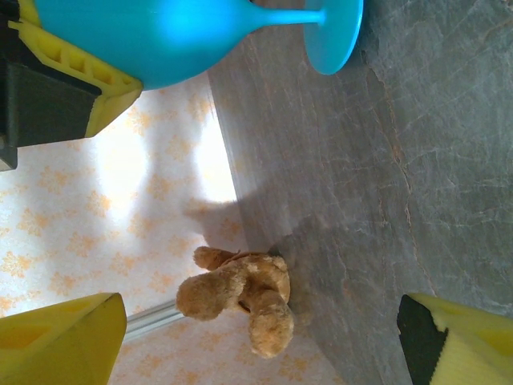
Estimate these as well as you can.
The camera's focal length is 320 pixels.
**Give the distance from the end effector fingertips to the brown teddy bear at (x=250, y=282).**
401 millimetres

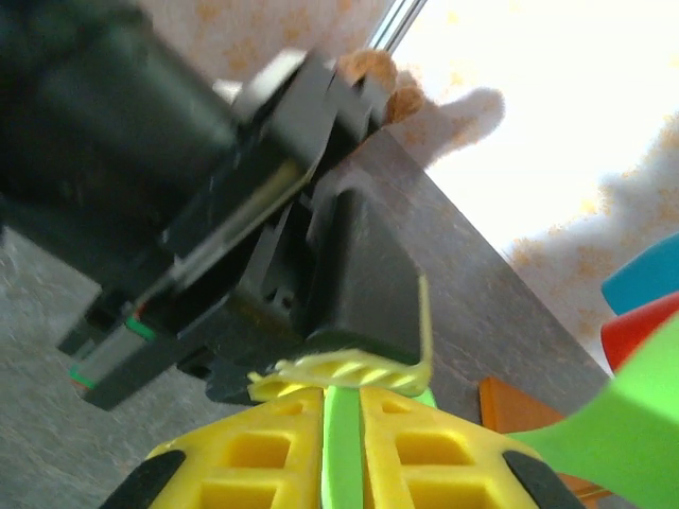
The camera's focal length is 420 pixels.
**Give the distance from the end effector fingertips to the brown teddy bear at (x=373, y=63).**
396 millimetres

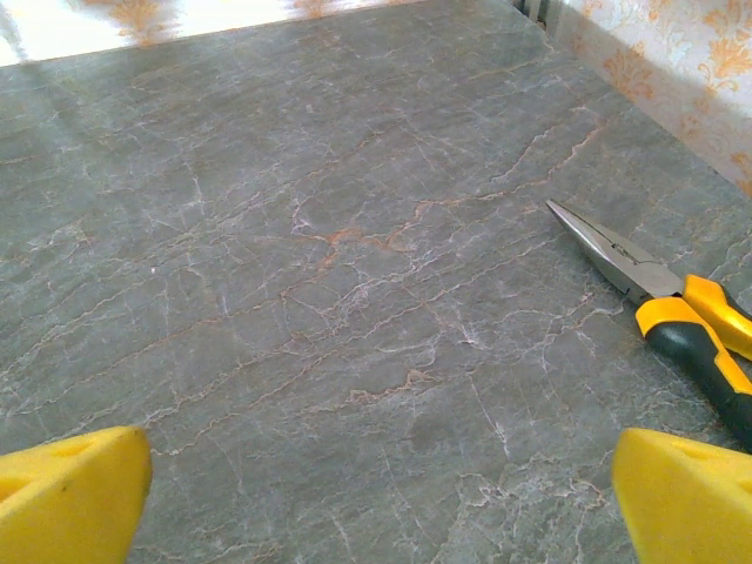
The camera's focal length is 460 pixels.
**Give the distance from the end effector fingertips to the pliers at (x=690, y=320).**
137 millimetres

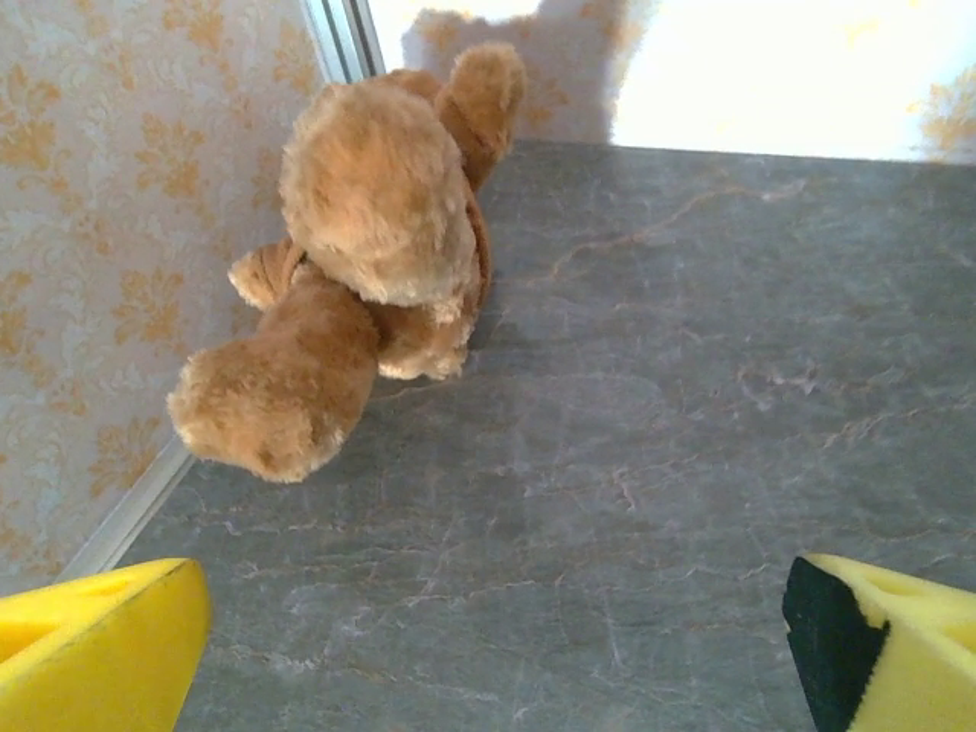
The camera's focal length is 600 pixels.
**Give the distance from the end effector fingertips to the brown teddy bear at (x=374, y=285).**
137 millimetres

